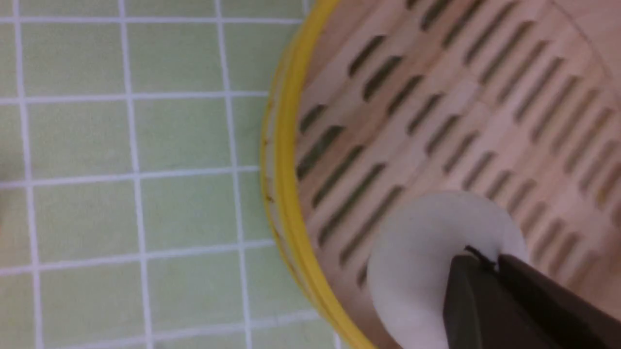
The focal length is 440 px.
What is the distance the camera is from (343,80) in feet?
0.758

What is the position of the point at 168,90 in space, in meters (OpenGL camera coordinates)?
(-0.076, 0.047, -0.230)

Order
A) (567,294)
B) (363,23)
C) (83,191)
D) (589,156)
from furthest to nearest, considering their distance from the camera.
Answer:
1. (589,156)
2. (363,23)
3. (83,191)
4. (567,294)

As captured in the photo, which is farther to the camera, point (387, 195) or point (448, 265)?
point (387, 195)

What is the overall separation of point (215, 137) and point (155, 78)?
0.139 feet

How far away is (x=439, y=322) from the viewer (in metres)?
0.112

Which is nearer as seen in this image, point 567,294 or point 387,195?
point 567,294

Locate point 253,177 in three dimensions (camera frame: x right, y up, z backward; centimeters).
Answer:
(-3.2, 0.2, -23.7)

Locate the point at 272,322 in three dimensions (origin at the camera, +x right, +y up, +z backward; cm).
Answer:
(-2.2, -7.6, -23.4)

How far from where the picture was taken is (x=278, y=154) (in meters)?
0.175

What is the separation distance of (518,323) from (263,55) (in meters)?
0.199

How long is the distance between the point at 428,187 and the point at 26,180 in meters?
0.201

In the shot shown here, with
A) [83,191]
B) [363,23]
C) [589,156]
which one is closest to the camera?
[83,191]

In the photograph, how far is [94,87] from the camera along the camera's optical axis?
0.221 meters

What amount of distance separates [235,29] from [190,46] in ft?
0.085

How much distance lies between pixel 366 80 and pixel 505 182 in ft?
0.321

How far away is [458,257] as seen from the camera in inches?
4.45

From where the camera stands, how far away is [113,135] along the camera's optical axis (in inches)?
8.73

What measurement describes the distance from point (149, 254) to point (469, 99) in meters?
0.192

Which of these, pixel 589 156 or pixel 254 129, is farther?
pixel 589 156

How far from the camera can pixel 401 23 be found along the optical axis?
0.799 feet

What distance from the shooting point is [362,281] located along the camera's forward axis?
0.223 metres

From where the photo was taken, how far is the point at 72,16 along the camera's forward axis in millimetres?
222
